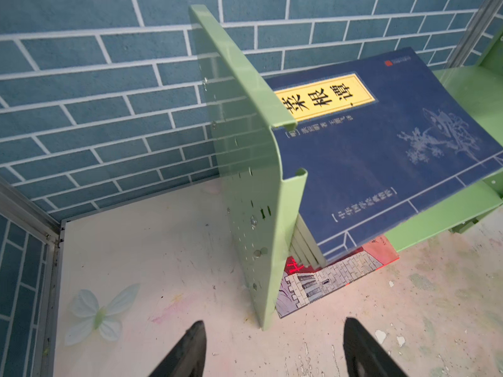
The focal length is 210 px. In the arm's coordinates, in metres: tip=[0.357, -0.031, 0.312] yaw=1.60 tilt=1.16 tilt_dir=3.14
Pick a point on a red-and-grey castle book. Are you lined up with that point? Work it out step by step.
Red-and-grey castle book: pixel (326, 280)
Spot straight below the gripper: (260, 376)
Error right in the picture: about 0.085 m
Error up in the picture: about 0.089 m
Picture right, in the arm's axes = (cos(yaw), sin(yaw)) = (cos(1.60), sin(1.60)) = (-0.029, 1.000)
Picture up, in the arm's axes = (-sin(yaw), cos(yaw)) = (-1.000, -0.029)
Move = error right * picture right + error up * picture up = 0.085 * (-0.029, 1.000) + 0.089 * (-1.000, -0.029) = (-0.091, 0.082) m
Target = tip + move = (0.357, -0.031) + (-0.091, 0.082) = (0.266, 0.051) m
Distance to move = sqrt((-0.091)^2 + 0.082^2) = 0.122 m
Lined up (within 0.02 m)? 0.122 >= 0.02, so no
